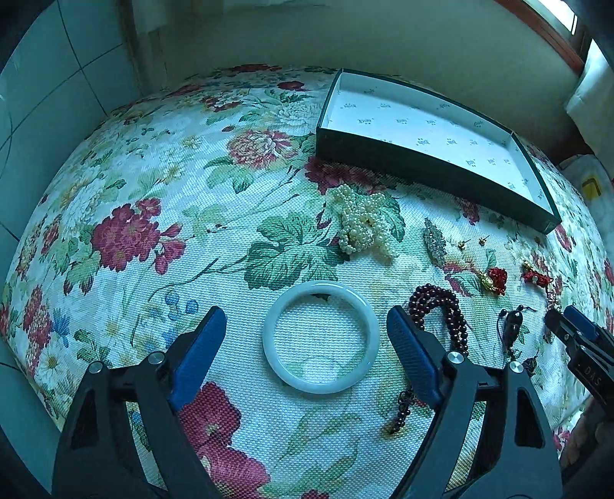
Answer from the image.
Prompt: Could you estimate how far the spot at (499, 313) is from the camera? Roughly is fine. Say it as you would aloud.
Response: six inches

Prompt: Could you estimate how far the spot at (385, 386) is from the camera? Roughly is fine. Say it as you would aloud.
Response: five inches

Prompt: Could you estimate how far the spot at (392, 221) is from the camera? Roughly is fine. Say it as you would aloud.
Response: seven inches

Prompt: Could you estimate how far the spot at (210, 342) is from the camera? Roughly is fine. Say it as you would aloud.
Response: four inches

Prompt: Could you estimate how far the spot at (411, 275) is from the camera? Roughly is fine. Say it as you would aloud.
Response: six inches

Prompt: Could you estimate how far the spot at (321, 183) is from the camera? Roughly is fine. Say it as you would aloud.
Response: eight inches

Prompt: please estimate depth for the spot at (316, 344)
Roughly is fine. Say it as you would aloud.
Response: five inches

